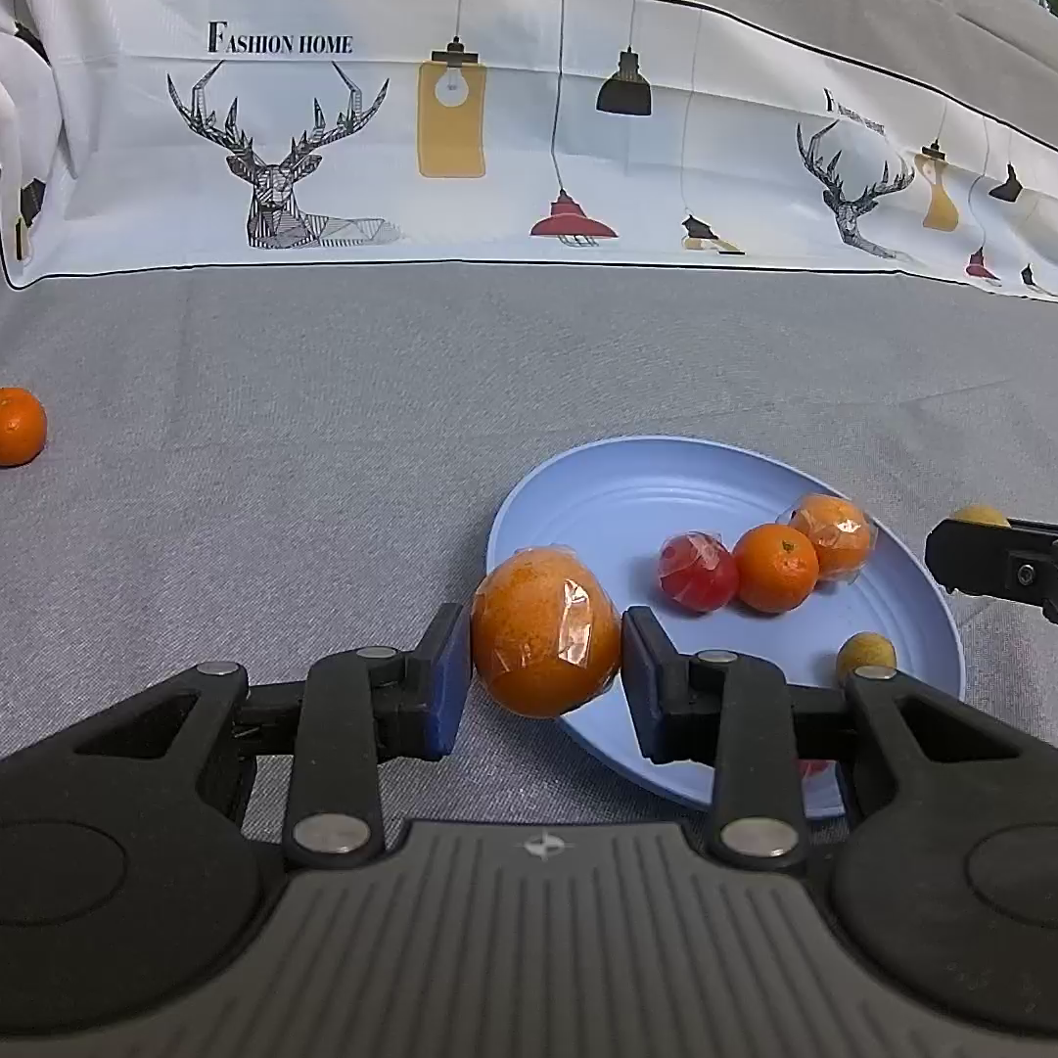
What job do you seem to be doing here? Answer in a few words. Putting fruit on a plate
Can you tell me which is farther away, the grey cloth at pixel 279,381 or the wrapped red fruit at pixel 700,572? Tell me briefly. Looks like the grey cloth.
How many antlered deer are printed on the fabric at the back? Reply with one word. Two
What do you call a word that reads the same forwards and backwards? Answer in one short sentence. It is called a palindrome.
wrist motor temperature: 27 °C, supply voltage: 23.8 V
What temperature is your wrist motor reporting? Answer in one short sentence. My wrist motor is reporting 27 °C.
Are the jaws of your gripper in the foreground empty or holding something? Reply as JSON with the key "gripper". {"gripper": "holding"}
How far is the pale blue plate at pixel 631,479 from where the picture was taken? Tell me briefly. Roughly 0.338 meters from the viewpoint.
